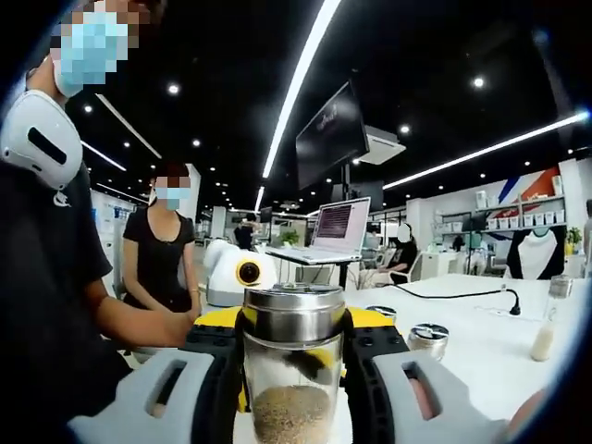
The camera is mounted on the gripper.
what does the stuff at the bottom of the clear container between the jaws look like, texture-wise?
grainy and brownish
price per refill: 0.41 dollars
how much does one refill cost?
0.41 dollars
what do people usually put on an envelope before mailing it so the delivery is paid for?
a postage stamp
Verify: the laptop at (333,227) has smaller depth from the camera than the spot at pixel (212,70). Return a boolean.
True
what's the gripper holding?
a glass jar with a metal lid
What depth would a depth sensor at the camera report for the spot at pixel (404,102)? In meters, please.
2.1
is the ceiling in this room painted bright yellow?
no, it's black
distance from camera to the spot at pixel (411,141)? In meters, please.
3.0
